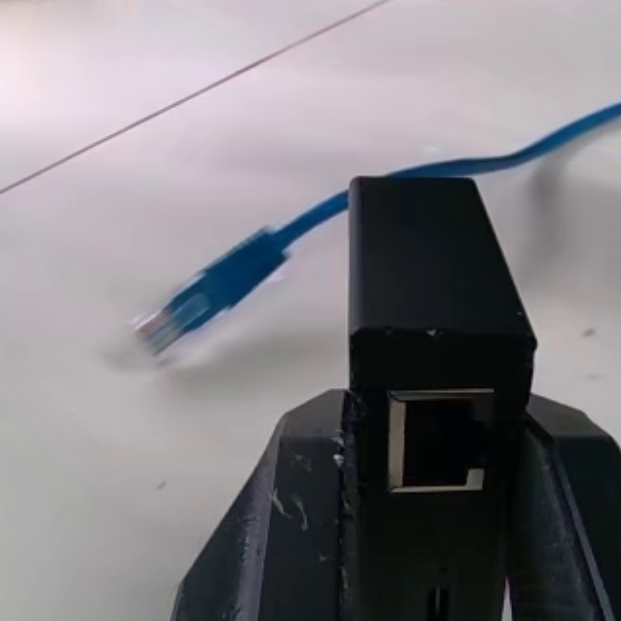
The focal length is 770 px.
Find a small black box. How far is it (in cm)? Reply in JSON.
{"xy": [442, 340], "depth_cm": 8.0}
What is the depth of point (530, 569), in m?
0.08
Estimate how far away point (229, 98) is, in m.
0.30
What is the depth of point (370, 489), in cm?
8.7
